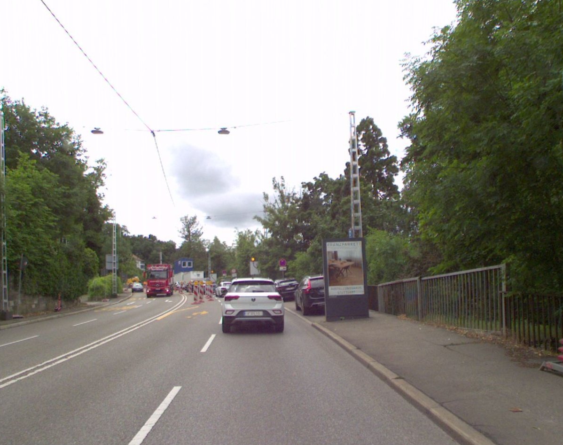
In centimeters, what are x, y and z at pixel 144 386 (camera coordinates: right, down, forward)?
(-198, 234, 627)

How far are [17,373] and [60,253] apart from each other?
70.2ft

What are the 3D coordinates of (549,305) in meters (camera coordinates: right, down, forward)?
(4.21, 1.32, 7.20)

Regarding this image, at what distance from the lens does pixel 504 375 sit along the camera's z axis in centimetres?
586

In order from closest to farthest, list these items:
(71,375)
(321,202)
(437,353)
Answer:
(71,375) → (437,353) → (321,202)

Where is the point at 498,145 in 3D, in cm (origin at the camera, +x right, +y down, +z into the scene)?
(301, -102, 659)

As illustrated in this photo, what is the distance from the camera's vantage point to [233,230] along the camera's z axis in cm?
6880

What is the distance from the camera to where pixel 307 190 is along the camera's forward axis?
50542 millimetres

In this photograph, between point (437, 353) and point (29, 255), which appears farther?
point (29, 255)

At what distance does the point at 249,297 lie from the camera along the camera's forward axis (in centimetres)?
1203

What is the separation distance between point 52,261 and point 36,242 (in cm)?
219

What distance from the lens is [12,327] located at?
18.1 meters

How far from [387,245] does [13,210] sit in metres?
18.6

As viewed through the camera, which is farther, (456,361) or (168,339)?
(168,339)

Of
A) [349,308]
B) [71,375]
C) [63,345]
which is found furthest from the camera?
[349,308]

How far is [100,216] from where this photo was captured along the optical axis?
207 ft

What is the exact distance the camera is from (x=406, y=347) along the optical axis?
27.8 feet

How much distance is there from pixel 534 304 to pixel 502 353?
41.4 inches

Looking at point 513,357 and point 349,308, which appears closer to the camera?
point 513,357

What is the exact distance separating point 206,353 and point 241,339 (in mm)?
2115

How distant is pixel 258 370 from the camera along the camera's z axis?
729 centimetres

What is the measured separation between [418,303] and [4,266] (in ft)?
61.2

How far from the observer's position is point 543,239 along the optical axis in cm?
733
